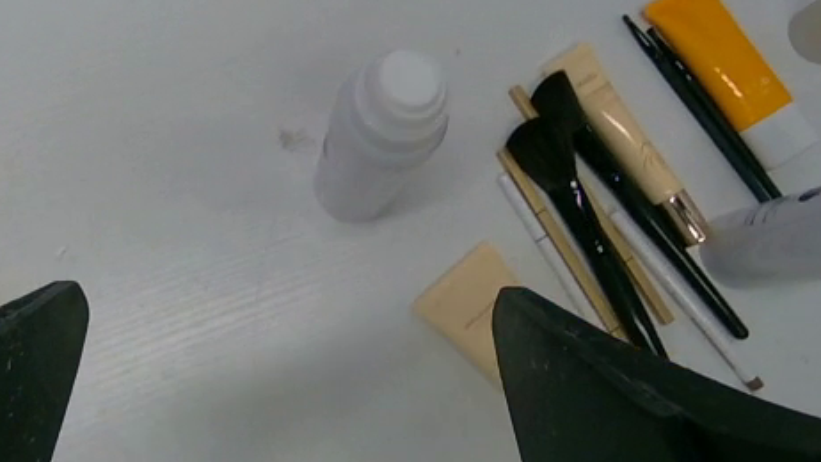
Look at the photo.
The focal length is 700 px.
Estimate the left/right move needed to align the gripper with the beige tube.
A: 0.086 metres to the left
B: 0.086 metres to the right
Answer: B
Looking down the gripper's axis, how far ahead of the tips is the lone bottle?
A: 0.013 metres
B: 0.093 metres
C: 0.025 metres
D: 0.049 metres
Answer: B
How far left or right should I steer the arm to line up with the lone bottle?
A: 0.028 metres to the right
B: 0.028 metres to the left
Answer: A
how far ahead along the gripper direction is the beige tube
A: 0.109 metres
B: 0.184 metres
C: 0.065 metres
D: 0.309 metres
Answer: A
